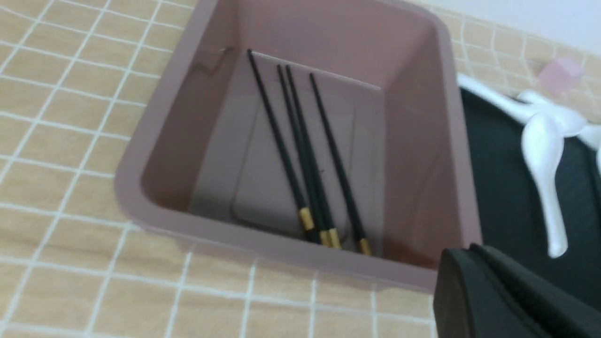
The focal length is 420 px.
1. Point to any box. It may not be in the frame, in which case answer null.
291,249
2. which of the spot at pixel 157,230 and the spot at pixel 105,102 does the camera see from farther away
the spot at pixel 105,102
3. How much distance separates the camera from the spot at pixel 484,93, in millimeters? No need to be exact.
about 499 millimeters
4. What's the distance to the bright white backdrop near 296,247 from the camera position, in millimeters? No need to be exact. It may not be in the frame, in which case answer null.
null
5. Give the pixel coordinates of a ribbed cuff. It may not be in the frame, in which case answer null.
null
